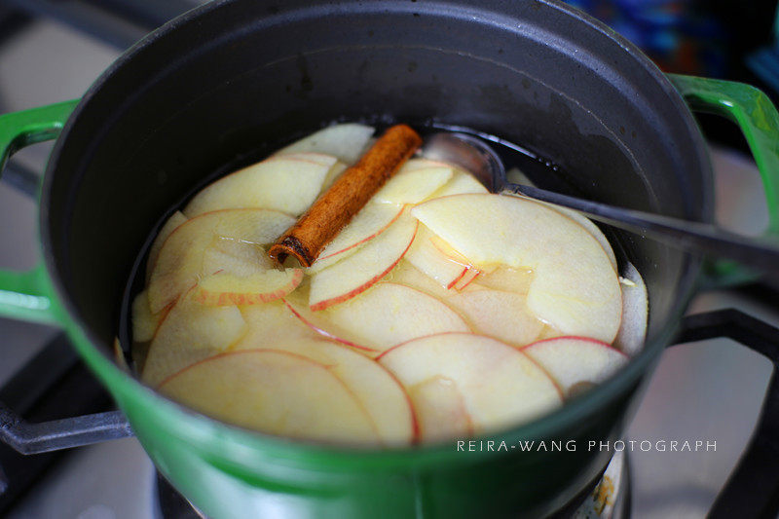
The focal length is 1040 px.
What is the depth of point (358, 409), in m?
0.30
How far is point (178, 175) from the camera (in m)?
0.38
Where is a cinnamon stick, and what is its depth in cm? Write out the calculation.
Location: (347, 197)
Endpoints: (278, 261), (413, 130)
Apparent size = √((413 − 278)² + (261 − 130)²) = 188 px
Actual size ≈ 6.6 cm
Distance from the camera = focal length × actual size ÷ apparent size = 1040 × 6.6 ÷ 188 = 36.5 cm
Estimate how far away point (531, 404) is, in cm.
29.8
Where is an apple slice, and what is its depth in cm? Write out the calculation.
Location: (273, 396)
Endpoints: (173, 375), (372, 424)
Apparent size = √((372 − 173)² + (424 − 375)²) = 205 px
Actual size ≈ 5.9 cm
Distance from the camera = focal length × actual size ÷ apparent size = 1040 × 5.9 ÷ 205 = 29.9 cm
